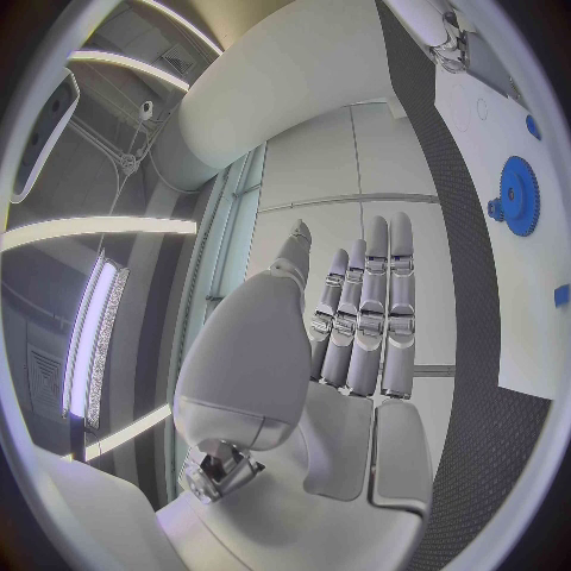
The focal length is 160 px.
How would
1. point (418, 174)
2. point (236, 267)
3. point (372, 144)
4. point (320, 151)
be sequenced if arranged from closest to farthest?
1. point (418, 174)
2. point (372, 144)
3. point (320, 151)
4. point (236, 267)

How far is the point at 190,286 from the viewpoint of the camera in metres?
1.493

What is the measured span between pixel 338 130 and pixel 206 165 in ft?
4.129

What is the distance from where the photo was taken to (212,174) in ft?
4.641

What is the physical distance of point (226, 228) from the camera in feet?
6.221

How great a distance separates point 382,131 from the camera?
92.7cm

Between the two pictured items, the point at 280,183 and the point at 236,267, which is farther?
the point at 236,267

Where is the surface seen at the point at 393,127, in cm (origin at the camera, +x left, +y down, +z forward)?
(-85.7, -105.8, 89.0)

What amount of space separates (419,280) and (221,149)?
1687 mm

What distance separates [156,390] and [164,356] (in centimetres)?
36.8

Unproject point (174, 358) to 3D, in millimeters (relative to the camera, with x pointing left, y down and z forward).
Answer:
(1109, 537, 1295)

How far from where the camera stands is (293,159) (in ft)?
4.118

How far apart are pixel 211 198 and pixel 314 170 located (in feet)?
3.876

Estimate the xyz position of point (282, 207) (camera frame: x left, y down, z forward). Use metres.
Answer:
(0.042, -0.517, 1.201)

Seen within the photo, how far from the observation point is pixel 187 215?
5.298 ft

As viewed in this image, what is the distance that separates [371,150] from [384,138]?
168 millimetres

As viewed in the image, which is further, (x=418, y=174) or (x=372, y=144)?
(x=372, y=144)

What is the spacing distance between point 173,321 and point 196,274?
0.476 metres

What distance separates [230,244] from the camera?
1.843m

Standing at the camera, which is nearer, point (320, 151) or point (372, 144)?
point (372, 144)

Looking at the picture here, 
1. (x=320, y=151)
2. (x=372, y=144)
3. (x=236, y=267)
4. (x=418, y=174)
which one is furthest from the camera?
(x=236, y=267)

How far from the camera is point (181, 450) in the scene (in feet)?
3.982

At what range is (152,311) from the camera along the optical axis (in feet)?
4.252
